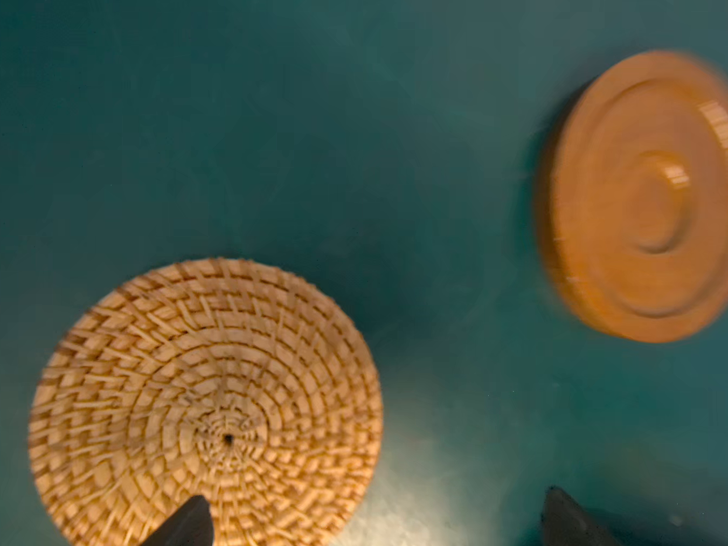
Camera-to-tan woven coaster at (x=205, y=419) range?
11.4 cm
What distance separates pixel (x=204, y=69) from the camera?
11.8 cm
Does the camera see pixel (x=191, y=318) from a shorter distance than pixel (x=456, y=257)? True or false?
true
